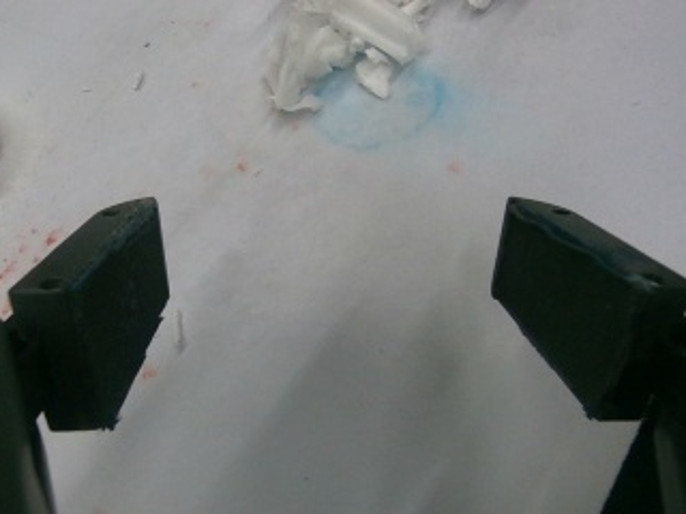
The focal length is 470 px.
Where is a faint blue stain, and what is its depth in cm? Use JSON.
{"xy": [365, 123], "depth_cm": 15.8}
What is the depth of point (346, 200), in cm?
14.7
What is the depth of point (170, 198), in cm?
16.6
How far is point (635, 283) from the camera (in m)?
0.068
